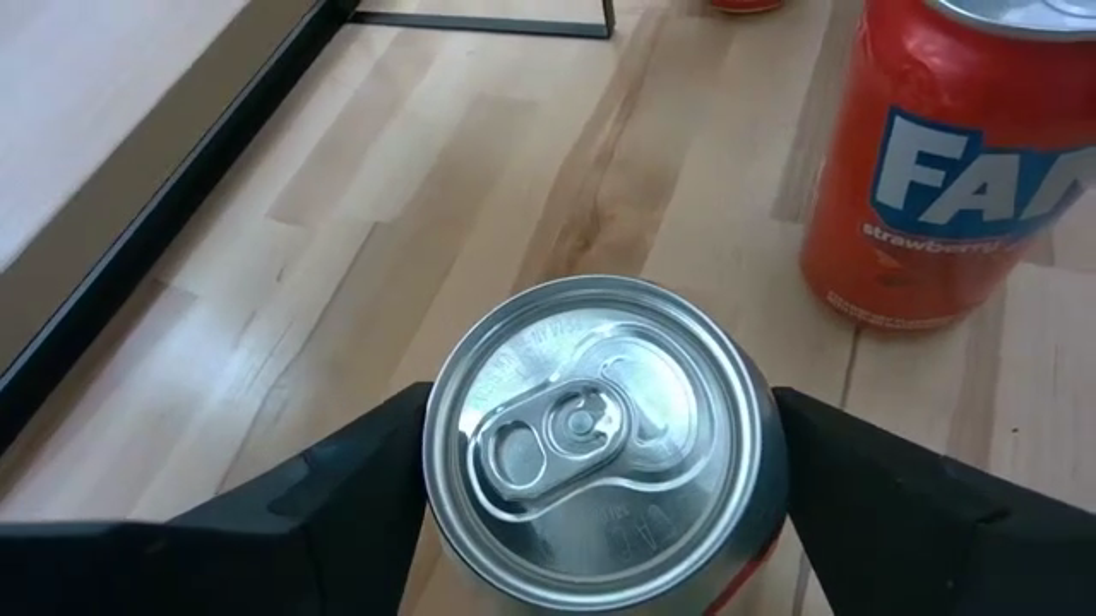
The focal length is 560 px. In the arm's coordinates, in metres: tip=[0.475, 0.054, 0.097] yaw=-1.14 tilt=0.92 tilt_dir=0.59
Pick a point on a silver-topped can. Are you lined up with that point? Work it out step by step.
Silver-topped can: pixel (591, 449)
Going straight down, the gripper lands at: (604, 409)
Gap right in the picture: about 0.000 m
Gap up in the picture: about -0.014 m
Picture right, in the arm's axes = (cos(yaw), sin(yaw)) = (cos(-1.14), sin(-1.14)) = (0.418, -0.909)
Picture up, in the arm's axes = (-sin(yaw), cos(yaw)) = (0.909, 0.418)
Move = gap right * picture right + gap up * picture up = 0.000 * (0.418, -0.909) + (-0.014) * (0.909, 0.418) = (-0.013, -0.006) m
Target = tip + move = (0.475, 0.054) + (-0.013, -0.006) = (0.462, 0.048) m
Length of the move = sqrt((-0.013)^2 + (-0.006)^2) = 0.014 m
Lined up (within 0.02 m)? 0.014 < 0.02, so yes
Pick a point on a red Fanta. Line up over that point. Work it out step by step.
Red Fanta: pixel (951, 163)
Going straight down, the gripper lands at: (604, 409)
Gap right in the picture: about 0.082 m
Gap up in the picture: about 0.055 m
Picture right, in the arm's axes = (cos(yaw), sin(yaw)) = (cos(-1.14), sin(-1.14)) = (0.418, -0.909)
Picture up, in the arm's axes = (-sin(yaw), cos(yaw)) = (0.909, 0.418)
Move = gap right * picture right + gap up * picture up = 0.082 * (0.418, -0.909) + 0.055 * (0.909, 0.418) = (0.084, -0.052) m
Target = tip + move = (0.475, 0.054) + (0.084, -0.052) = (0.559, 0.002) m
Length of the move = sqrt(0.084^2 + (-0.052)^2) = 0.099 m
Lined up before moving (within 0.02 m)? 0.099 >= 0.02, so no
